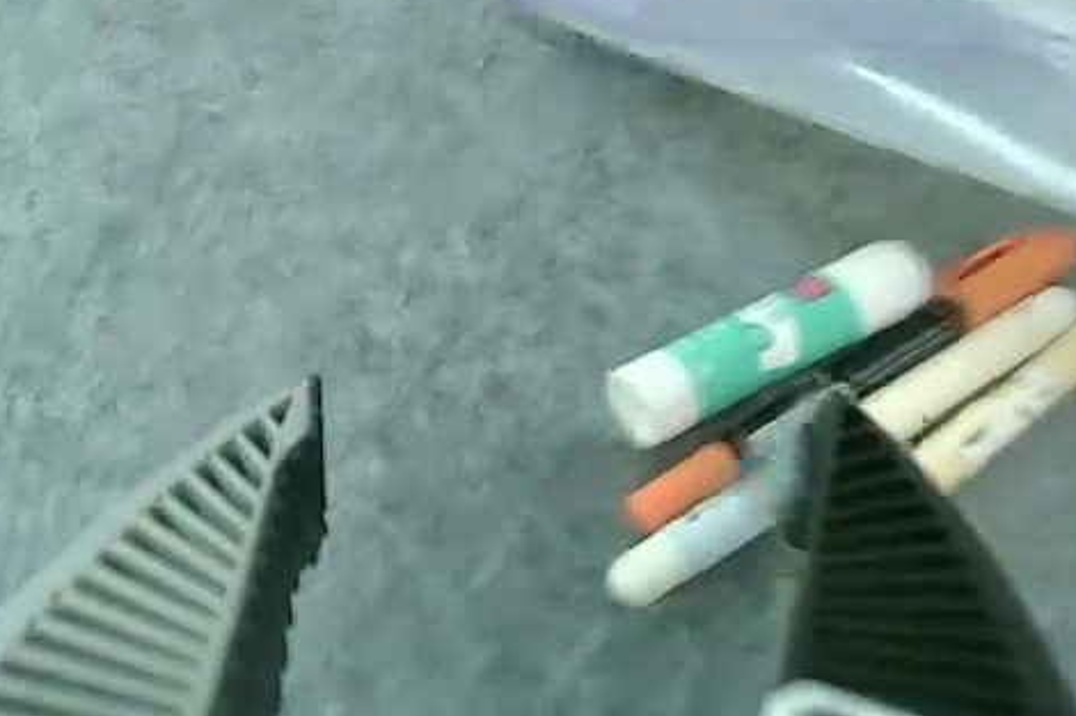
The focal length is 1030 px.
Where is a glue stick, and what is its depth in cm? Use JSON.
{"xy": [774, 339], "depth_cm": 24.0}
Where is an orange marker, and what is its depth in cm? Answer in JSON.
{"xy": [1006, 266], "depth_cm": 26.1}
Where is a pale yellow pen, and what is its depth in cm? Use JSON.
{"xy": [1063, 364], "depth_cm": 24.8}
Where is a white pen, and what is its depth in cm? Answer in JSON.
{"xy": [960, 374], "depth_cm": 24.3}
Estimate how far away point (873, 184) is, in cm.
28.5
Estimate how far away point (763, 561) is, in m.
0.23
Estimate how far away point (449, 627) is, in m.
0.22
